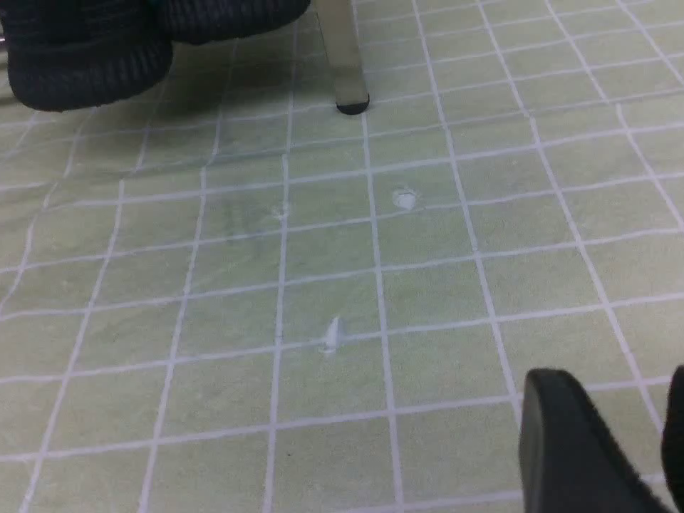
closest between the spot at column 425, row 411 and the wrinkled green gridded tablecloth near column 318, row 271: spot at column 425, row 411
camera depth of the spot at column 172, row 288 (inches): 12.9
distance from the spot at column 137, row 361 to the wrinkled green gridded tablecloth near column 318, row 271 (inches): 3.7
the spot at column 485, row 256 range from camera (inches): 12.3
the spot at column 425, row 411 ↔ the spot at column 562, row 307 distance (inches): 3.1
